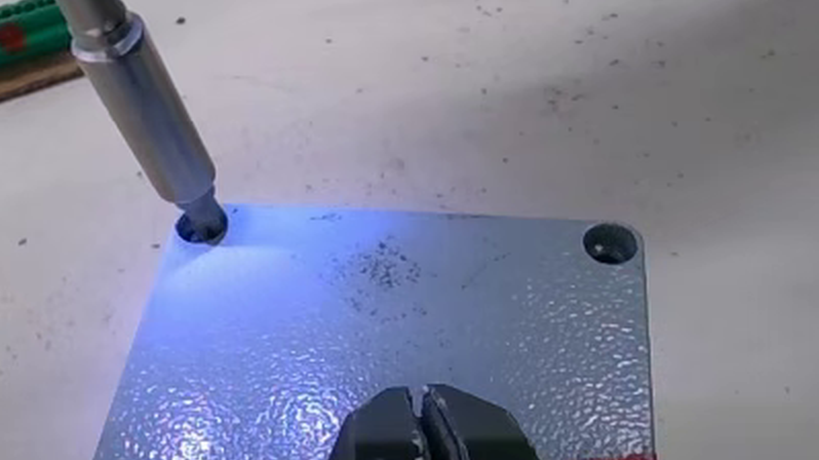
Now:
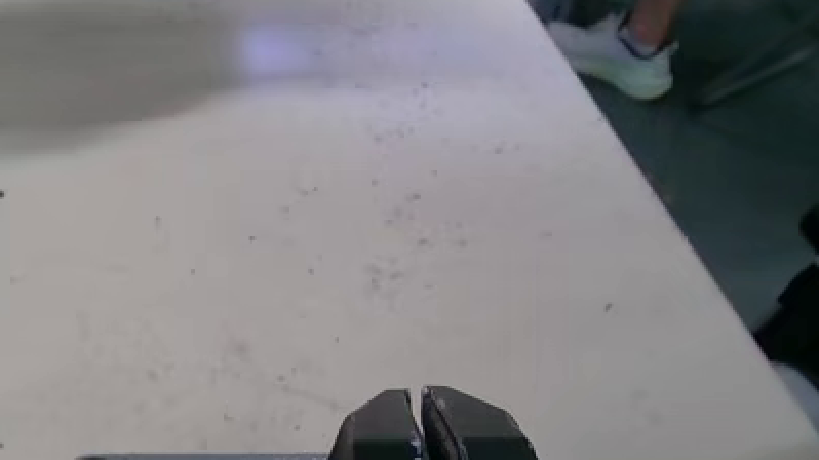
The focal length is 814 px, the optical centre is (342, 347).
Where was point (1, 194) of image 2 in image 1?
[181, 20]
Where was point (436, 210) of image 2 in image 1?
[636, 28]
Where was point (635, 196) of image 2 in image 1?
out of view
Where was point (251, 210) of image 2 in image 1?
[427, 31]
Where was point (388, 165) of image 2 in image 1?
out of view
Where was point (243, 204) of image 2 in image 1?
[418, 25]
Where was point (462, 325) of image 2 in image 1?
[653, 148]
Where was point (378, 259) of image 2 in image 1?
[562, 79]
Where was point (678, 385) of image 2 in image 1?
out of view
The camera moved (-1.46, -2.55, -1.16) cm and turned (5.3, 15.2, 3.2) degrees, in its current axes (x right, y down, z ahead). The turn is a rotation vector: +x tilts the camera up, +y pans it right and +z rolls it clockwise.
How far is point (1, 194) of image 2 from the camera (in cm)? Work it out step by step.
In image 1: (181, 20)
Lens distortion: small
With the camera's turn undone = (181, 20) rotated by (-5.3, -15.2, -3.2) degrees = (-70, 94)
Shift in y = 94 − 194 = -100 px
Pixels from centre = 94 − 347 = -253 px
Depth = (focal length × move down − pixels from centre × move ahead) / shift = (814 × (-2.55) − (-253) × (-1.16)) / (-100) = (-2075.7 − 293.48) / (-100) = -2369.18 / (-100) = 23.7 cm
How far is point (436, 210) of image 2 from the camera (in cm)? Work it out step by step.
In image 1: (636, 28)
Lens distortion: small
With the camera's turn undone = (636, 28) rotated by (-5.3, -15.2, -3.2) degrees = (389, 118)
Shift in y = 118 − 210 = -92 px
Pixels from centre = 118 − 347 = -229 px
Depth = (focal length × move down − pixels from centre × move ahead) / shift = (814 × (-2.55) − (-229) × (-1.16)) / (-92) = (-2075.7 − 265.64) / (-92) = -2341.34 / (-92) = 25.4 cm
